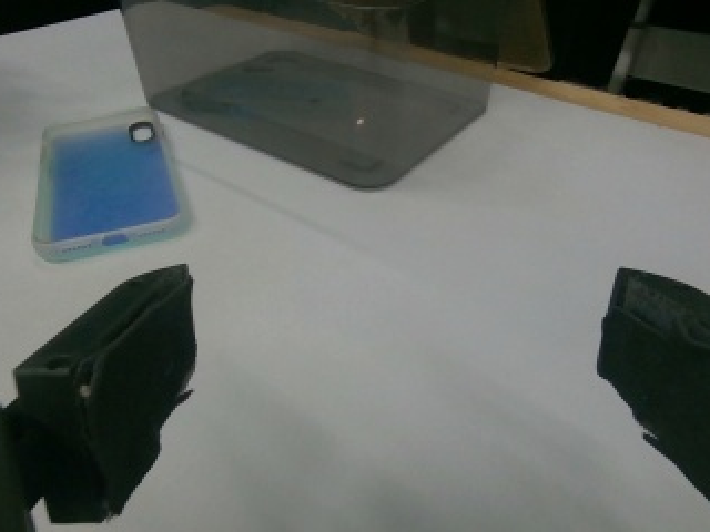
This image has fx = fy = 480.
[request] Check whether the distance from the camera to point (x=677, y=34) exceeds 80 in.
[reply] No
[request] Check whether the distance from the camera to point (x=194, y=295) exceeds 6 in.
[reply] Yes
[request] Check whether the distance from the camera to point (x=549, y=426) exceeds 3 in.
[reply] Yes
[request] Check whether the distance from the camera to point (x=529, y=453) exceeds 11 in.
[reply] No
